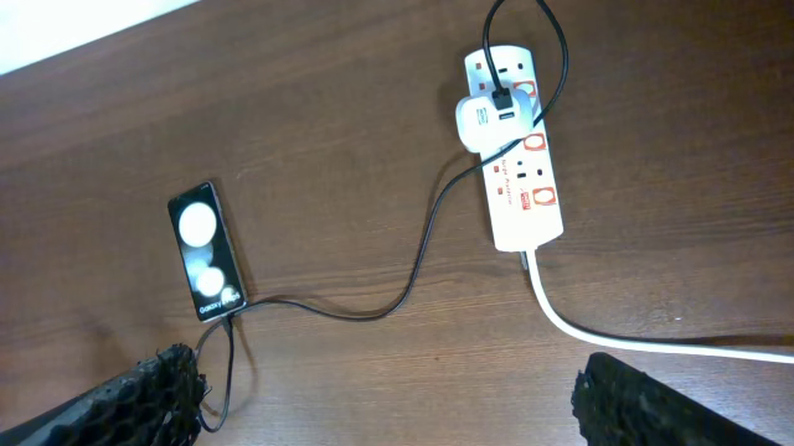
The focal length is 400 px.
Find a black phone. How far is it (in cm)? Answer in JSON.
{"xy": [194, 208], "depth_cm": 50.6}
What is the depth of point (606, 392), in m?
0.09
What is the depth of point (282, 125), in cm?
49.5
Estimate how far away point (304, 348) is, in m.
0.46
